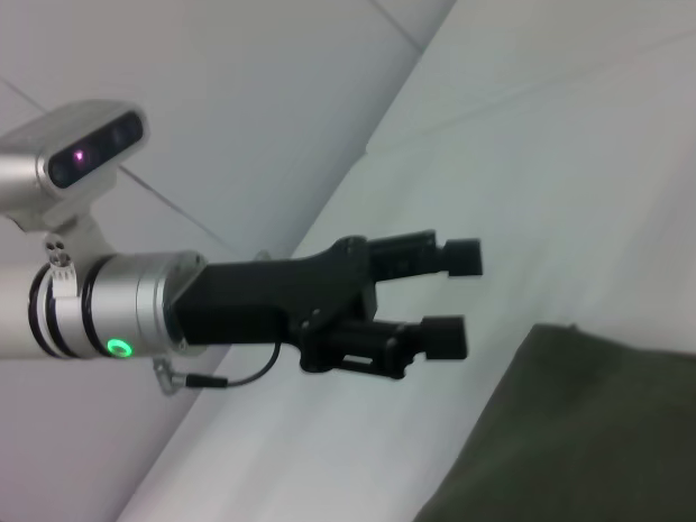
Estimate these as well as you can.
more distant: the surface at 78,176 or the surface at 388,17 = The surface at 388,17.
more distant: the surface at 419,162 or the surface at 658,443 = The surface at 419,162.
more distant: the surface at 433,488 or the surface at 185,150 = The surface at 185,150.
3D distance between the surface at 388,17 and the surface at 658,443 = 0.837 m.
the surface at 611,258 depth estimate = 0.382 m.
